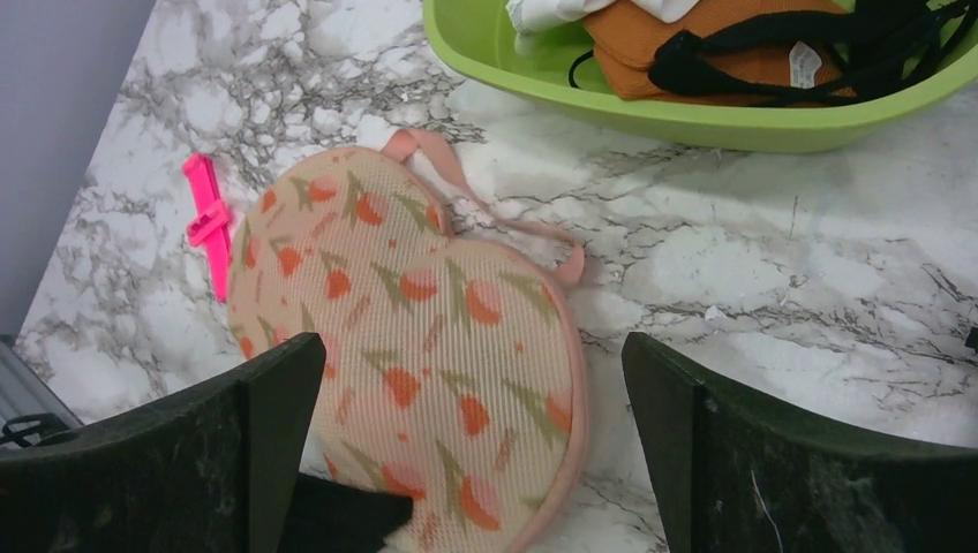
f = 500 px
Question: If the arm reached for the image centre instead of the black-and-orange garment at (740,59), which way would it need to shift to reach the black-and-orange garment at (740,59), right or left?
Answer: right

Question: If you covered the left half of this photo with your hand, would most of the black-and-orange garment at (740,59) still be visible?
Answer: yes

